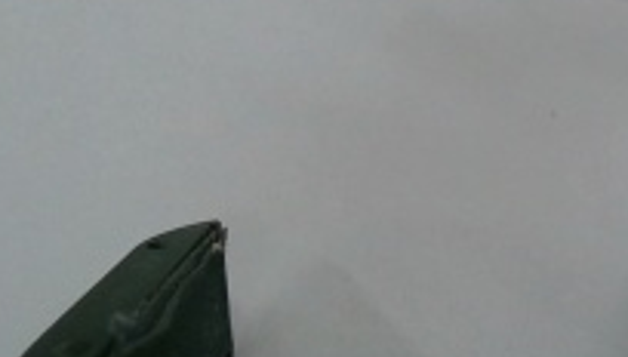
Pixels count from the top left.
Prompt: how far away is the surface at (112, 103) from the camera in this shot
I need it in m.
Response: It's roughly 0.140 metres from the lens.

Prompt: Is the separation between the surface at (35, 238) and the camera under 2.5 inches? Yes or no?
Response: no

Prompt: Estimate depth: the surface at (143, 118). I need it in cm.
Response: The surface at (143, 118) sits about 13.7 centimetres away.

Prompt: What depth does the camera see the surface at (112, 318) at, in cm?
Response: It's 7.0 centimetres away.

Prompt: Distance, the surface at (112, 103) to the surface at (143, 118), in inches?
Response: Close to 0.3 inches.

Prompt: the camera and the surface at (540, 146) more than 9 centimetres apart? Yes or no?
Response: yes

